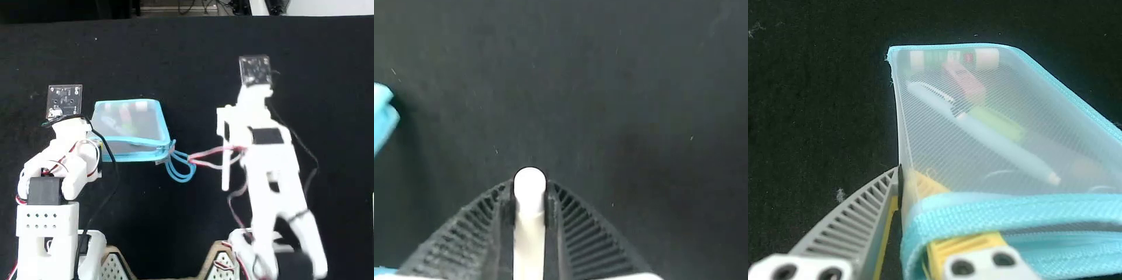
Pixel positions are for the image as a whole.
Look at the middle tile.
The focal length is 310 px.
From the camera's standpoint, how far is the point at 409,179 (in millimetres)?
220

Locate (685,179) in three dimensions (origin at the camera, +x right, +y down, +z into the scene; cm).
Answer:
(8.4, 2.6, 21.5)

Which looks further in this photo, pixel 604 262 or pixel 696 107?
pixel 696 107

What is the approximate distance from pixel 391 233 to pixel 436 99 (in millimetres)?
101

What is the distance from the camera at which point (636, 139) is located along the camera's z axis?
22.3 centimetres

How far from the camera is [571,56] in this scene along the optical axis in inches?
9.31

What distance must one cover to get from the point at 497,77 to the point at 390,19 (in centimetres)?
10.4

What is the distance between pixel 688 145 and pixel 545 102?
105mm

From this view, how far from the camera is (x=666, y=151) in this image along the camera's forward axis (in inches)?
8.66

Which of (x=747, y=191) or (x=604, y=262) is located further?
(x=747, y=191)

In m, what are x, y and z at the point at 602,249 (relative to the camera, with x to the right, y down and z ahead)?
(0.012, 0.032, 0.092)

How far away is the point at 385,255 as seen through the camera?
0.21m

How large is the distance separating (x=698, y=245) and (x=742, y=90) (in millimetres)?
113

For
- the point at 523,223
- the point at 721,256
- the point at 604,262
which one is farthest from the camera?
the point at 721,256

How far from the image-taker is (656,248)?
20.6 centimetres

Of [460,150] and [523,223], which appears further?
[460,150]

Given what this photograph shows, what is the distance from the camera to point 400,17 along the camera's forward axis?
248 mm

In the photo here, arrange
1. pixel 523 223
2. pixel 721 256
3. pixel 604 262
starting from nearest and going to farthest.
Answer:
pixel 604 262, pixel 523 223, pixel 721 256

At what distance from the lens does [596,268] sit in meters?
0.09

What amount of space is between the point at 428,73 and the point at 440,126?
4.4 centimetres

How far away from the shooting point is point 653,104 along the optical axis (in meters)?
0.23

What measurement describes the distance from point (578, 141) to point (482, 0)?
0.14 meters

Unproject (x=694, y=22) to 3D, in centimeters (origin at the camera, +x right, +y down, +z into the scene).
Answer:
(9.9, -8.7, 23.9)
